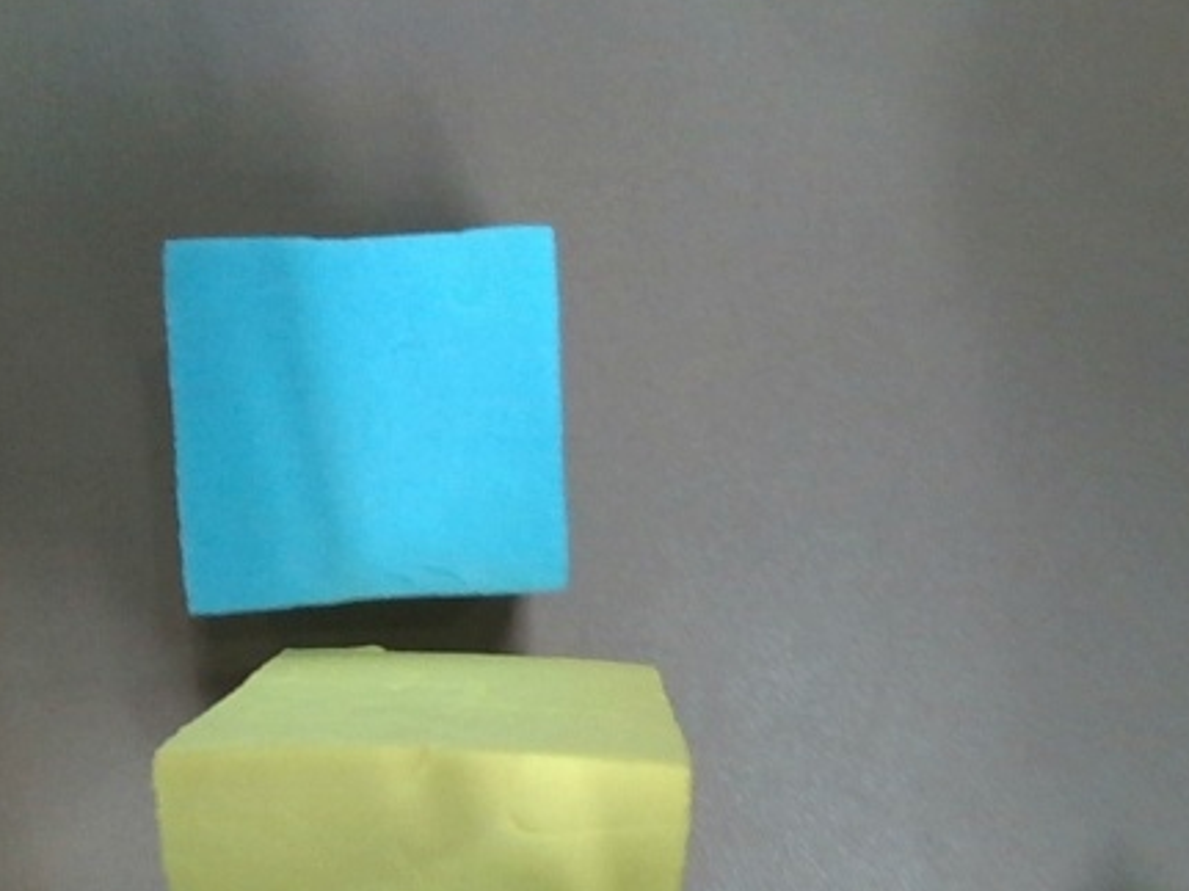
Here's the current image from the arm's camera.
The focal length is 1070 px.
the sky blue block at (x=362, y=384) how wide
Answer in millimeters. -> 62 mm
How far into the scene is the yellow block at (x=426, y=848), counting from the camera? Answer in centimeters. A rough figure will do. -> 12 cm
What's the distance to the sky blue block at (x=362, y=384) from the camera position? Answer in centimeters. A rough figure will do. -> 17 cm
